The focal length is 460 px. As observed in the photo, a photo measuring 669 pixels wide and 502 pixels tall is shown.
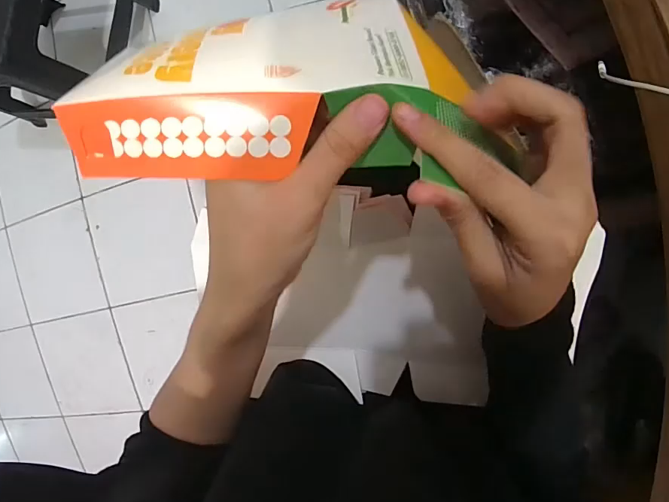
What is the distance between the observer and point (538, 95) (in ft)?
0.49

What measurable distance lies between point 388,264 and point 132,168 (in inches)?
9.13

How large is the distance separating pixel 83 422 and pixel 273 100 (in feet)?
4.45

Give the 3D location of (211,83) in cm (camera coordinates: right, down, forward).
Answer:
(-4.5, -6.5, 16.4)

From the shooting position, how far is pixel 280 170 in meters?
0.18

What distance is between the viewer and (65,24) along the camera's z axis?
1.02 m

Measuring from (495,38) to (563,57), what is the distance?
11.9cm

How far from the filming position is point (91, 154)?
0.17 metres

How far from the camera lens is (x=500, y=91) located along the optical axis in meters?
0.15

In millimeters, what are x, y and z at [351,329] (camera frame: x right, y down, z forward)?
(15, 65, 383)

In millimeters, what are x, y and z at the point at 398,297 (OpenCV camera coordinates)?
(51, 37, 367)

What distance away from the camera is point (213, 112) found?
16.5cm

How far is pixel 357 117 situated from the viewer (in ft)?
0.56

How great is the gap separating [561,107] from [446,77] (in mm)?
57

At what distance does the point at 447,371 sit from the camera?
0.37 m

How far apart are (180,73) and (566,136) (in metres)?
0.15

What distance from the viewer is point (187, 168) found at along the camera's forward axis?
6.81 inches
